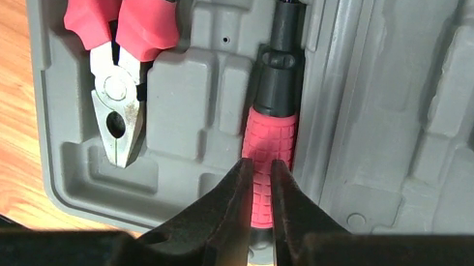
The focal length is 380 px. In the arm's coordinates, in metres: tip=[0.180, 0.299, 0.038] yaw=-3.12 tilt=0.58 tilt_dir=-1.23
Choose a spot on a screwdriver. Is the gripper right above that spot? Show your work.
Screwdriver: pixel (273, 113)
Where the gripper would land: (262, 167)
Error right in the image: about 0.004 m
Error up in the image: about 0.023 m
Image right, in the arm's axes = (cos(yaw), sin(yaw)) = (cos(-3.12), sin(-3.12)) = (-1.000, -0.022)
Image up, in the arm's axes = (-sin(yaw), cos(yaw)) = (0.022, -1.000)
Move = error right * image right + error up * image up = 0.004 * (-1.000, -0.022) + 0.023 * (0.022, -1.000) = (-0.003, -0.023) m
Target = tip + move = (0.180, 0.299) + (-0.003, -0.023) = (0.177, 0.276) m
Length of the move = sqrt((-0.003)^2 + (-0.023)^2) = 0.023 m
Lined up (within 0.02 m)? 0.023 >= 0.02, so no
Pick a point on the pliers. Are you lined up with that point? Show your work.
Pliers: pixel (124, 31)
Where the gripper would land: (262, 167)
Error right in the image: about -0.054 m
Error up in the image: about 0.052 m
Image right, in the arm's axes = (cos(yaw), sin(yaw)) = (cos(-3.12), sin(-3.12)) = (-1.000, -0.022)
Image up, in the arm's axes = (-sin(yaw), cos(yaw)) = (0.022, -1.000)
Move = error right * image right + error up * image up = -0.054 * (-1.000, -0.022) + 0.052 * (0.022, -1.000) = (0.055, -0.051) m
Target = tip + move = (0.180, 0.299) + (0.055, -0.051) = (0.235, 0.248) m
Length of the move = sqrt(0.055^2 + (-0.051)^2) = 0.075 m
Lined up (within 0.02 m)? 0.075 >= 0.02, so no
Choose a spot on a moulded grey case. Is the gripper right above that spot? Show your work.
Moulded grey case: pixel (445, 115)
Where the gripper would land: (262, 167)
Error right in the image: about 0.068 m
Error up in the image: about 0.024 m
Image right, in the arm's axes = (cos(yaw), sin(yaw)) = (cos(-3.12), sin(-3.12)) = (-1.000, -0.022)
Image up, in the arm's axes = (-sin(yaw), cos(yaw)) = (0.022, -1.000)
Move = error right * image right + error up * image up = 0.068 * (-1.000, -0.022) + 0.024 * (0.022, -1.000) = (-0.067, -0.025) m
Target = tip + move = (0.180, 0.299) + (-0.067, -0.025) = (0.113, 0.274) m
Length of the move = sqrt((-0.067)^2 + (-0.025)^2) = 0.072 m
Lined up (within 0.02 m)? 0.072 >= 0.02, so no
